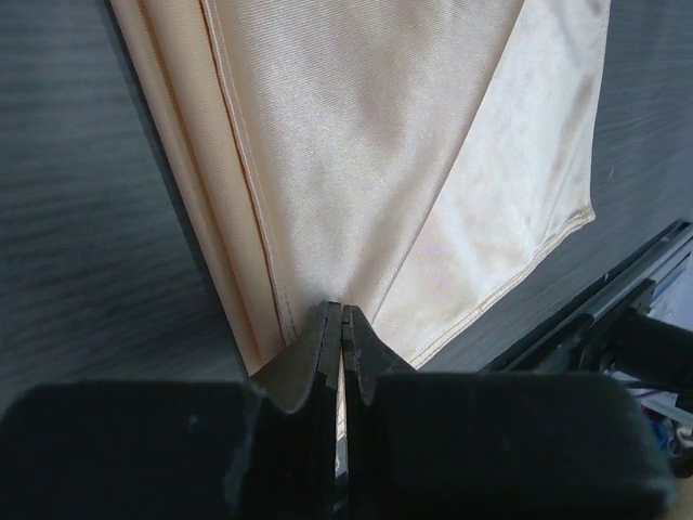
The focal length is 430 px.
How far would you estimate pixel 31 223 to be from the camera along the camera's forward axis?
0.290ft

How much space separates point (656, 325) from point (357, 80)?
0.42 meters

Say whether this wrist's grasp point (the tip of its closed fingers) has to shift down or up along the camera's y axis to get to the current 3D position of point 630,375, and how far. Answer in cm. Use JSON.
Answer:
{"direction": "down", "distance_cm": 9.3}

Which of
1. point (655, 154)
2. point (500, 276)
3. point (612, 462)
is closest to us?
point (612, 462)

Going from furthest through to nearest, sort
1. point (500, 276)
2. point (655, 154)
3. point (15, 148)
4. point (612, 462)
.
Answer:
point (655, 154), point (500, 276), point (15, 148), point (612, 462)

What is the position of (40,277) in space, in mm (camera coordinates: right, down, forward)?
(-67, 3, 92)

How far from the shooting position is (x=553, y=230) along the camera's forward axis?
0.869ft

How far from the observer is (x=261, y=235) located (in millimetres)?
123

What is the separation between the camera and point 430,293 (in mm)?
193

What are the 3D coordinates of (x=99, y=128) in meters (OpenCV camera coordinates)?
(-0.054, -0.029, 0.091)

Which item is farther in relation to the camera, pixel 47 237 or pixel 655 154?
pixel 655 154

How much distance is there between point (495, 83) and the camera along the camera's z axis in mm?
182

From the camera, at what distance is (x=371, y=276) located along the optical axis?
158 mm

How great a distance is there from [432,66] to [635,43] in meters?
0.20

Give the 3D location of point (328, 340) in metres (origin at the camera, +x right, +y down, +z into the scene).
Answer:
(-0.005, 0.020, 0.110)

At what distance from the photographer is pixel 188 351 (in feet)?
0.40

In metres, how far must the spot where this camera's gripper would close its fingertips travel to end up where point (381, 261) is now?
0.03

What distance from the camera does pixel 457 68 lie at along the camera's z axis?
0.16 meters

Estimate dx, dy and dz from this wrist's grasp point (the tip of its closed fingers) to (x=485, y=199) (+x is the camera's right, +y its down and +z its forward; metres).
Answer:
(0.070, -0.048, 0.055)

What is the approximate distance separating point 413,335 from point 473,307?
48mm

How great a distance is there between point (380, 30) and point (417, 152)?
44mm

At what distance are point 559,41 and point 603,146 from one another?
110mm

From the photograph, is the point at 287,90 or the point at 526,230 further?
the point at 526,230

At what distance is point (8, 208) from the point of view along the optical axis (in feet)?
0.28

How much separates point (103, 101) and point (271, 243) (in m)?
0.05

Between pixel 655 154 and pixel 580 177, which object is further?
pixel 655 154

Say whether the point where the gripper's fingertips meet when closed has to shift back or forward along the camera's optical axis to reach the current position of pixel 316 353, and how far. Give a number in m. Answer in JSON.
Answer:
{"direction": "back", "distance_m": 0.051}
